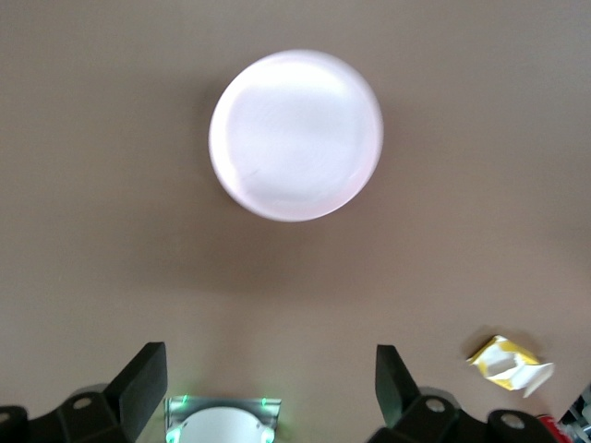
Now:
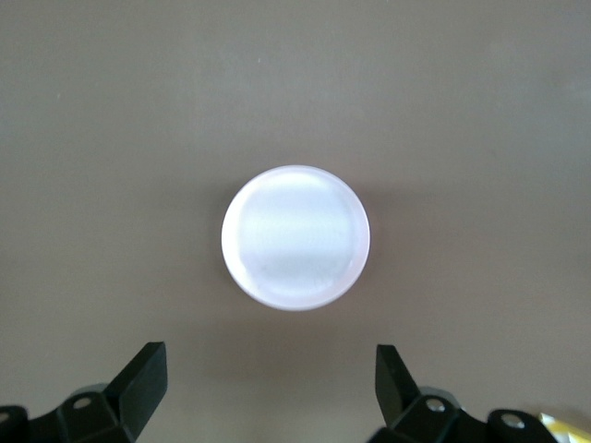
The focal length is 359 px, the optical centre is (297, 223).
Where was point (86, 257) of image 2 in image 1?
[42, 143]
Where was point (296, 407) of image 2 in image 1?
[276, 315]
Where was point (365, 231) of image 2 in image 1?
[373, 141]
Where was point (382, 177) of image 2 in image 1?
[402, 80]
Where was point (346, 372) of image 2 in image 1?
[330, 285]
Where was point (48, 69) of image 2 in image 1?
out of view
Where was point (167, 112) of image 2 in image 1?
out of view
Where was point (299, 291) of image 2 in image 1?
[292, 201]
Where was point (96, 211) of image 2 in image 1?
[51, 85]
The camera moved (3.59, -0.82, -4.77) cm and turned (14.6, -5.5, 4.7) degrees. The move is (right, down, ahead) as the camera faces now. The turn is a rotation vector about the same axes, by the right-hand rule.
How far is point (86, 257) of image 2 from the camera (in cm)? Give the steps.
Match in image 1: (42, 143)
Lens distortion: small
Without the rotation = (42, 143) rotated by (-14.6, 5.5, -4.7) degrees = (93, 256)
Shift in x = 93 − 86 = 7 px, too small to triangulate
Estimated depth ≈ 46.5 cm
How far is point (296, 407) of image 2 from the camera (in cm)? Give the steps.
Match in image 1: (276, 315)
Lens distortion: small
Without the rotation = (276, 315) rotated by (-14.6, 5.5, -4.7) degrees = (323, 422)
Shift in x = 323 − 296 = 27 px
Pixels from centre = 323 − 297 = 26 px
Depth = (focal length × move right − pixels from centre × move ahead) ÷ shift = (359 × 3.59 − 26 × (-4.77)) ÷ 27 = (1288.81 − (-124.02)) ÷ 27 = 1412.83 ÷ 27 = 52.3 cm
